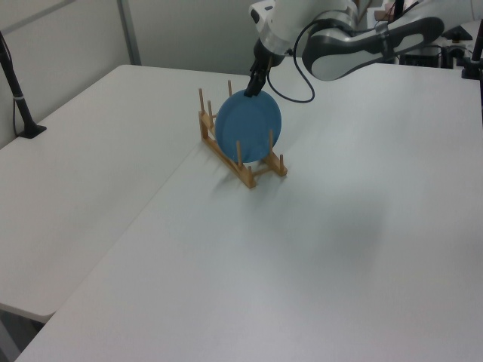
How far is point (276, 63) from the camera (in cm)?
105.7
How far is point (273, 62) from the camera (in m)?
1.048
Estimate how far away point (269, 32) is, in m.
0.976
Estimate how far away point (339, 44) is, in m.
0.874
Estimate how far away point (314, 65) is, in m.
0.902
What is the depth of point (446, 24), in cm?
82.3
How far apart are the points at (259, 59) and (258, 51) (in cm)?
1.8
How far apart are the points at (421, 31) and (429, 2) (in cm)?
4.9
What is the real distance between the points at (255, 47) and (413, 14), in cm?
36.3
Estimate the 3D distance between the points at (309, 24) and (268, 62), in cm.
14.5
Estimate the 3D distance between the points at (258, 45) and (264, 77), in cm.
8.9
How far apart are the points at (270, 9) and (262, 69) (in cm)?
13.5
